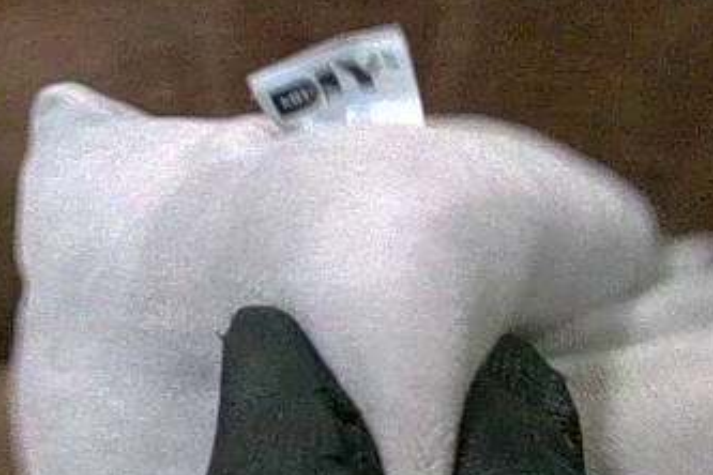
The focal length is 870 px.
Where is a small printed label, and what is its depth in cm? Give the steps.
Pixel: (350, 82)
Opposite edges: (260, 105), (413, 73)
Size in the image = √((413 - 260)² + (105 - 73)²) = 156 px
Actual size ≈ 11.9 cm
Depth = focal length × actual size / size in the image = 870 × 11.9 / 156 = 66.4 cm
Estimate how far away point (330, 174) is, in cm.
9.7
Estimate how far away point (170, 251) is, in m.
0.117
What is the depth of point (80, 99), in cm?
16.2
